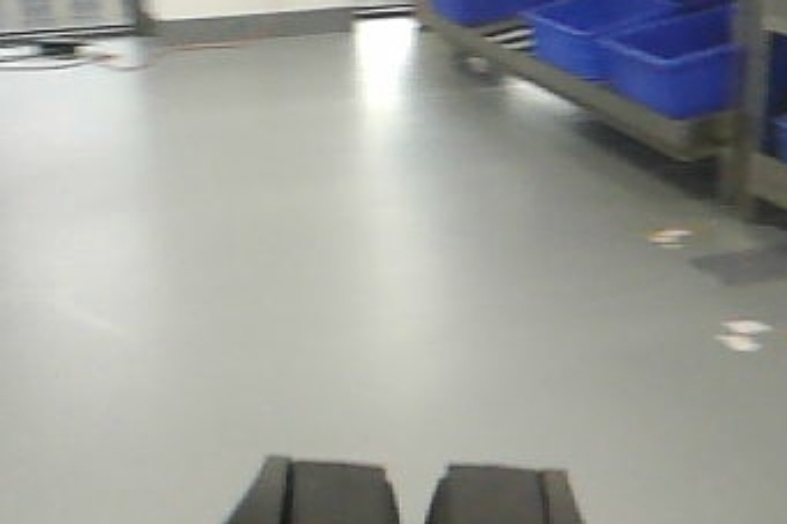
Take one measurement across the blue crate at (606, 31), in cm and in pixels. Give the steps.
Actual size ≈ 38.5 cm
Opposite edges: (536, 55), (678, 7)
Size in pixels = sqrt((678 - 536)^2 + (55 - 7)^2) = 150 px
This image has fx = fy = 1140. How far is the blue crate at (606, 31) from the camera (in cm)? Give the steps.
Distance from the camera = focal length * actual size / size in pixels = 1140 * 38.5 / 150 = 292.6 cm
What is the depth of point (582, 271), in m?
2.50
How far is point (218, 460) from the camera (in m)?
1.84
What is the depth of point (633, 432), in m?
1.89
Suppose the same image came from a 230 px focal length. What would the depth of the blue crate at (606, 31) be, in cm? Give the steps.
Distance from the camera = focal length * actual size / size in pixels = 230 * 38.5 / 150 = 59.0 cm
